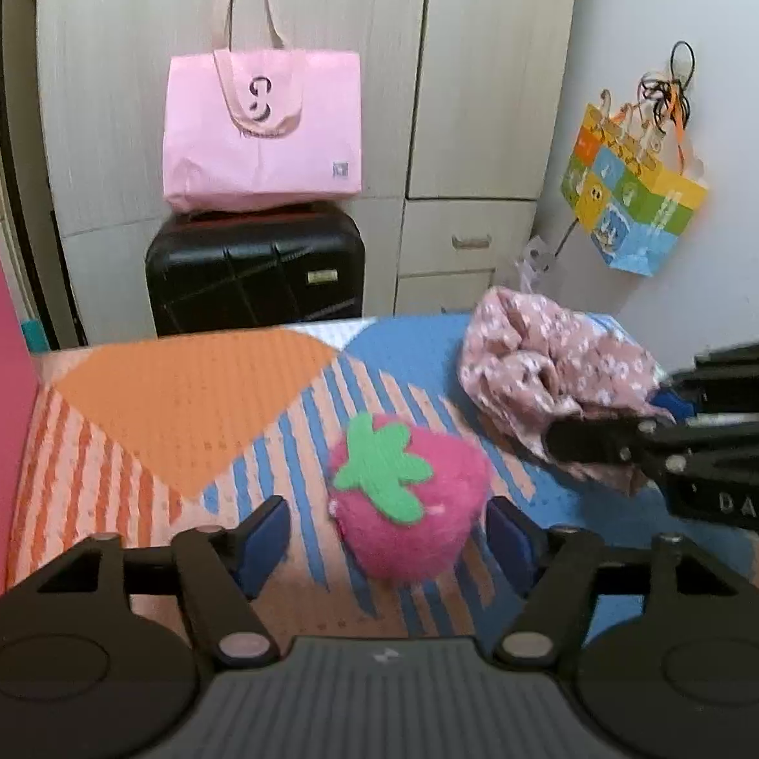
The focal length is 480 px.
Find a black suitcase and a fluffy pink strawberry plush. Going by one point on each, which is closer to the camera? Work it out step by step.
Black suitcase: at (292, 263), depth ~ 69.2 cm
Fluffy pink strawberry plush: at (407, 488), depth ~ 14.7 cm
Compare the depths: 14.7 < 69.2
Answer: fluffy pink strawberry plush
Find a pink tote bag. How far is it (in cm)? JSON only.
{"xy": [264, 129], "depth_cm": 63.8}
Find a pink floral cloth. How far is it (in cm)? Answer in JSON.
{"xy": [537, 363], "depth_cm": 18.9}
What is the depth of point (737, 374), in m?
0.16
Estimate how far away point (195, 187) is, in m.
0.64
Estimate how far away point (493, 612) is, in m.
0.15
